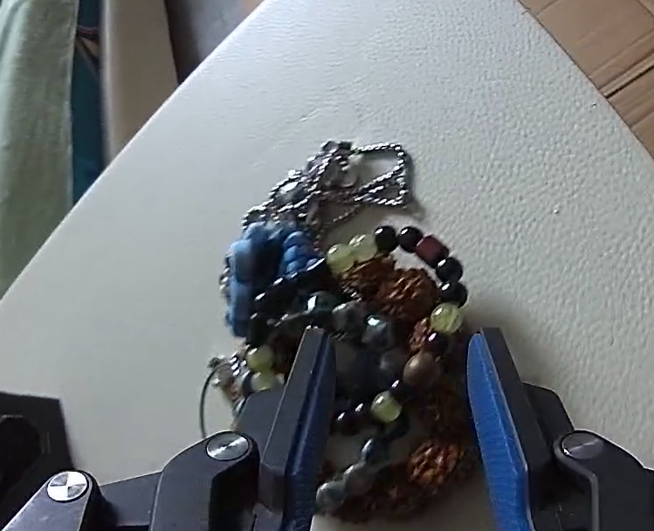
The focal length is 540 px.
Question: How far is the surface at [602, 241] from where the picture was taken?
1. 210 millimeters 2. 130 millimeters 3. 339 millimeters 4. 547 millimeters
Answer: 2. 130 millimeters

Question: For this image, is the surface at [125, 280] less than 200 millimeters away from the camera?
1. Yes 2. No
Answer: 2. No

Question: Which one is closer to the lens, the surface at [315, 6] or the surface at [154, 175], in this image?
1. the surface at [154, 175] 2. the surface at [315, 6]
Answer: 2. the surface at [315, 6]

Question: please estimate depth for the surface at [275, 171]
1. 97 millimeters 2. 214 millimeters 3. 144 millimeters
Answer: 2. 214 millimeters

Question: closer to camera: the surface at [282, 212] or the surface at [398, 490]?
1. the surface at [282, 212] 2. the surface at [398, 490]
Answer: 2. the surface at [398, 490]

